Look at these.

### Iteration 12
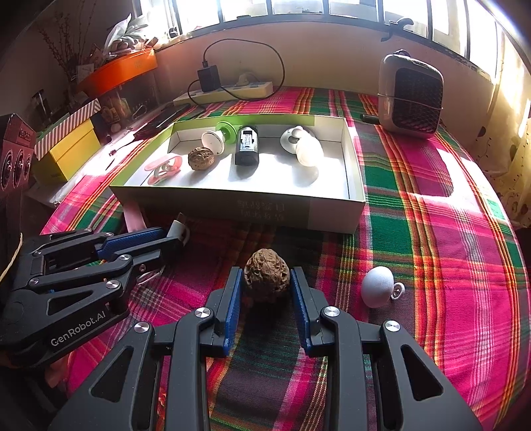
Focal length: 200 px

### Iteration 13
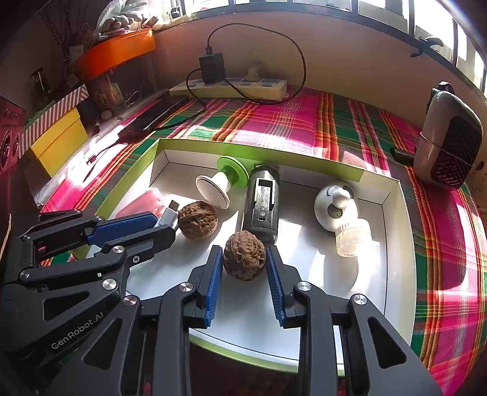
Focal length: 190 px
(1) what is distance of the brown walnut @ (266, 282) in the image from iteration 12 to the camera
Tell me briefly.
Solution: The depth is 10.3 centimeters.
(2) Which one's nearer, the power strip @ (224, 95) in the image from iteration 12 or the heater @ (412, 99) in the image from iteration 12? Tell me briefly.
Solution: It's the heater.
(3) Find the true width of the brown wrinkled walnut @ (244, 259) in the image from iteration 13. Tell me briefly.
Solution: Close to 2.6 centimeters.
